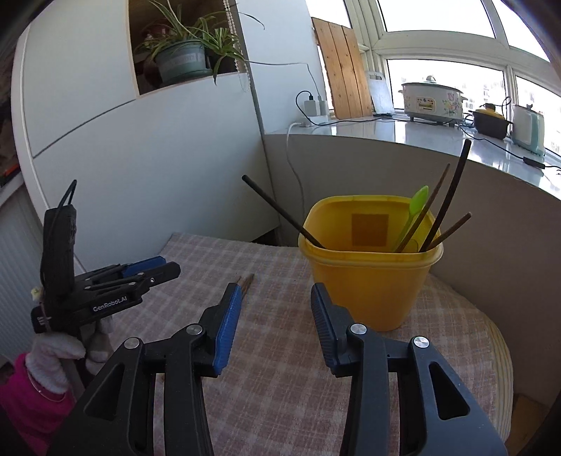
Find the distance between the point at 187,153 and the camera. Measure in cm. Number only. 47.2
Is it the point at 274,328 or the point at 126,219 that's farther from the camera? point at 126,219
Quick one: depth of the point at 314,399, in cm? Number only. 17.7
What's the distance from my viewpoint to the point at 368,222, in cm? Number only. 25.4
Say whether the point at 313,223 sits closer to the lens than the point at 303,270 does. Yes.
